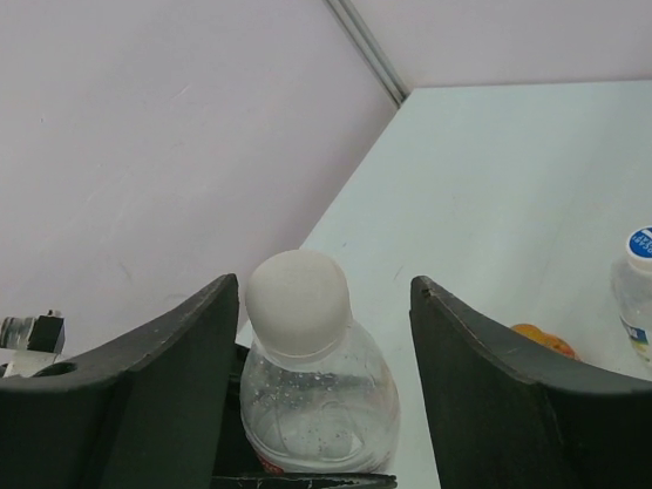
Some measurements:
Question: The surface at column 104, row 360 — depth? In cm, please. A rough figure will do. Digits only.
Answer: 8

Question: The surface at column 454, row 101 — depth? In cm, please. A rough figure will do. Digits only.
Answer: 84

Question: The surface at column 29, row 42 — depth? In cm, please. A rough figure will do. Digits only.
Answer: 61

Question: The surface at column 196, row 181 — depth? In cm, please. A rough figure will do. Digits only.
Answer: 79

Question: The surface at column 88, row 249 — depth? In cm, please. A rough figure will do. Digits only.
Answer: 71

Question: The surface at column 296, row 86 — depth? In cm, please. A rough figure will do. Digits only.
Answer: 86

